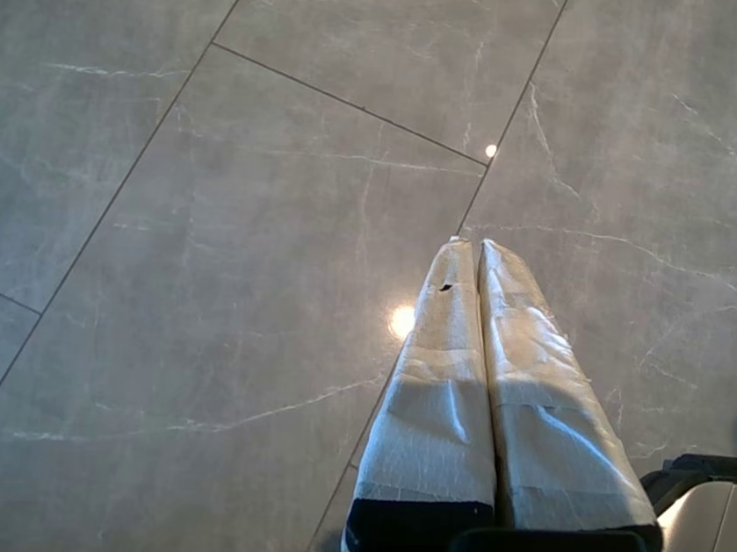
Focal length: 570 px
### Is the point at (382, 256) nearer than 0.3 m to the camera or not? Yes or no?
no

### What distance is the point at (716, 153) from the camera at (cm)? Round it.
76 cm

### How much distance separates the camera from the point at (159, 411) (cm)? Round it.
71 cm

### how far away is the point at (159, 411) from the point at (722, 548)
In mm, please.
609 mm

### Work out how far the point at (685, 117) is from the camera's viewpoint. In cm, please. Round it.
78 cm

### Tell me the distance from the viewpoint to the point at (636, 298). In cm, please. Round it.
72 cm

